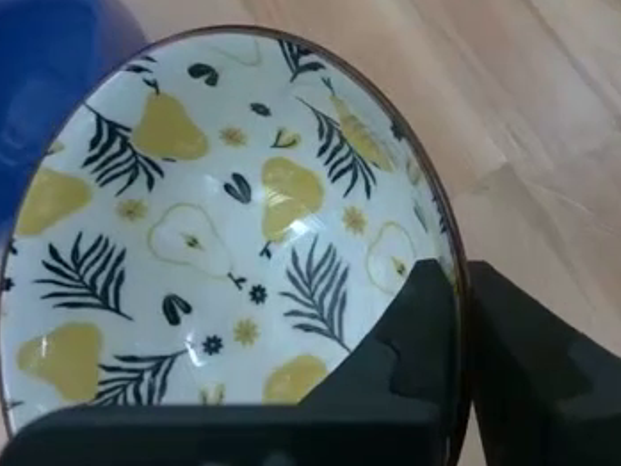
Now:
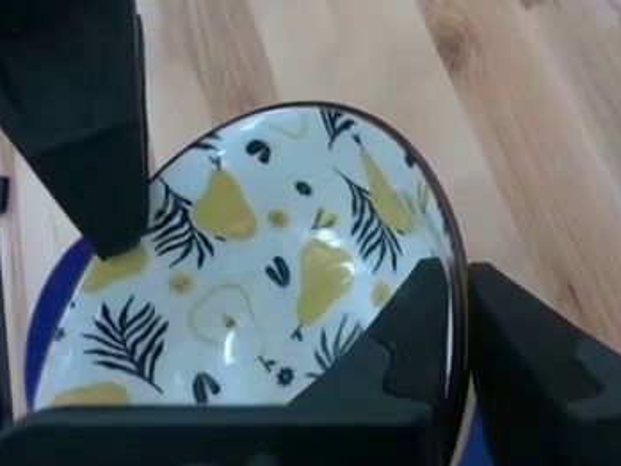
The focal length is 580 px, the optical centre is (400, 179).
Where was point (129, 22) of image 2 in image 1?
moved
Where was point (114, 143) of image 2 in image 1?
moved
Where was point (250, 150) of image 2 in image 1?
moved
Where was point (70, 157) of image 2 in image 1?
moved
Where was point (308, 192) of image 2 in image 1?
moved
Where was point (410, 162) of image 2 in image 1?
moved
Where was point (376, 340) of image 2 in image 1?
on the gripper
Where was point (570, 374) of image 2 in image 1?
on the gripper
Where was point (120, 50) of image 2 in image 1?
moved
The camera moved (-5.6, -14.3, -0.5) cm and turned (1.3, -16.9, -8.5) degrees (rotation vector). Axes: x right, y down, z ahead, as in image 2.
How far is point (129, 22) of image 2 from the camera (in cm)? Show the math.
Match in image 1: it moved, so can't triangulate
Depth ≈ 15.6 cm
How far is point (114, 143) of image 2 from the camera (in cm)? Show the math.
Match in image 1: it moved, so can't triangulate
Depth ≈ 15.0 cm
